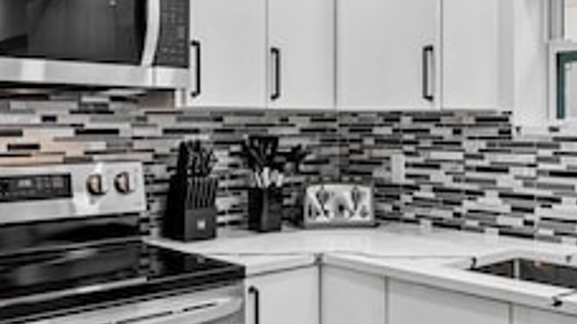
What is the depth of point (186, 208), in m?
2.67
